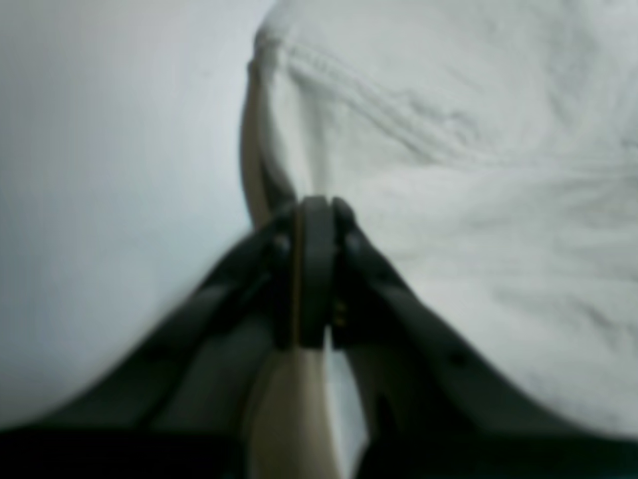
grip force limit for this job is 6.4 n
Give me the depth of the spot at (x=535, y=336). [meters] Return JSON.
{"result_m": 0.16}
In this image, is the spot at (x=504, y=233) over 0.4 meters away from the camera? Return JSON.
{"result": false}
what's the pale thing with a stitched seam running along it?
a piece of light fabric
Tell me the distance between the camera and the spot at (x=169, y=289). [meters] Return JSON.
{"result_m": 0.12}
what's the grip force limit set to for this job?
it's set to 6.4 n.
Measure the straight-line distance from the spot at (x=504, y=233) to the spot at (x=361, y=149). [meters] Return JSON.
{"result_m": 0.07}
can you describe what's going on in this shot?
a dark gripper reaches up from the bottom of the view toward the edge of some pale, seamed fabric. the fabric lies on the right over a plain light surface, and the picture is quite blurry.
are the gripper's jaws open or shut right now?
they look closed, or very nearly so.
